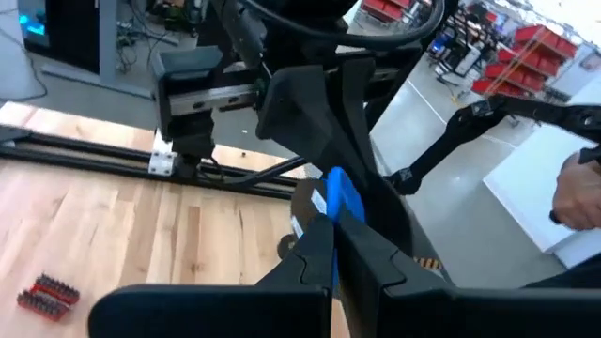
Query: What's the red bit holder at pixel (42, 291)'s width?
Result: 68 mm
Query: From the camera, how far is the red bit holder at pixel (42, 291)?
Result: 460 mm
